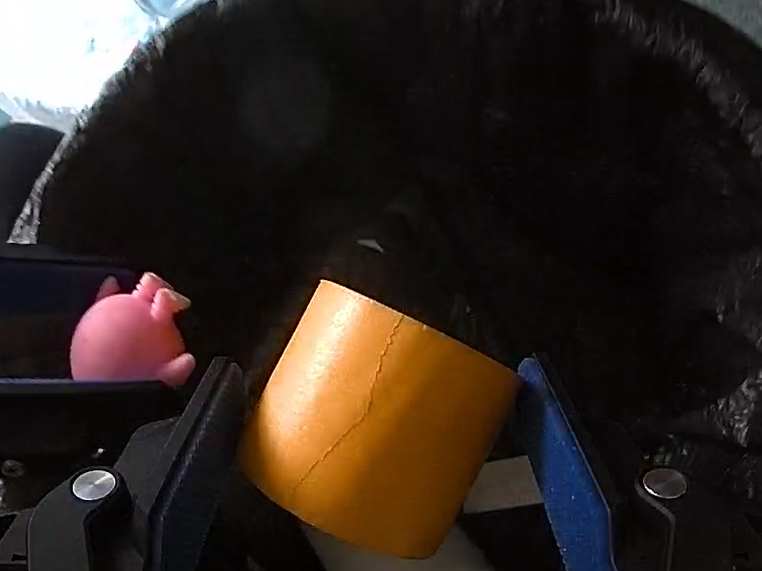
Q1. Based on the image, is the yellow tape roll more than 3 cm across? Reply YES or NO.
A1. YES

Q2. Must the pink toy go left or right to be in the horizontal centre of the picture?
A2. right

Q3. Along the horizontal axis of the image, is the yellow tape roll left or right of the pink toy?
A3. right

